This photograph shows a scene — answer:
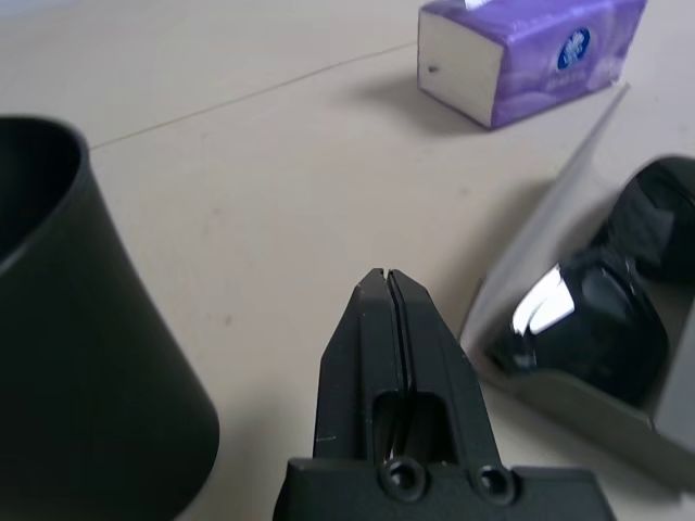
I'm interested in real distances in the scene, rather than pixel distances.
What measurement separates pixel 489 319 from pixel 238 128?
25.2 centimetres

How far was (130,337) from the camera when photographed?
4.27 inches

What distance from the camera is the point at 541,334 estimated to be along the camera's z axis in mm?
159

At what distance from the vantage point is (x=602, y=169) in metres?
0.258

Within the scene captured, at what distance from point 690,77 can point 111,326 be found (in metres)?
0.410

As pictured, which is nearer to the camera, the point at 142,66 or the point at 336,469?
the point at 336,469

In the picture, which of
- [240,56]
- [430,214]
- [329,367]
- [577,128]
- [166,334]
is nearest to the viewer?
[329,367]

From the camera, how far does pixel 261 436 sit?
6.64 inches

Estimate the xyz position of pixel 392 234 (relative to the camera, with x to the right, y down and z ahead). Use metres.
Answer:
(0.026, -0.016, 0.239)

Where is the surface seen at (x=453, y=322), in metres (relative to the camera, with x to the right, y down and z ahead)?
(0.049, 0.027, 0.195)

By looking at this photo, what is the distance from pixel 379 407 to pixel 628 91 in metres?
0.344

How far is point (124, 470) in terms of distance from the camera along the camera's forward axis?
0.395ft

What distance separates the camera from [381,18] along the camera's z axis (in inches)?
18.75

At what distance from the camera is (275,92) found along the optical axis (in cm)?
38.0

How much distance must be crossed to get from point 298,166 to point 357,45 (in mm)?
213

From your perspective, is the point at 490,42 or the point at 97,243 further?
the point at 490,42

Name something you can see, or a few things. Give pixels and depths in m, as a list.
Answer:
- sunglasses (591, 326): 0.158 m

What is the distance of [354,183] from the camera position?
0.902ft
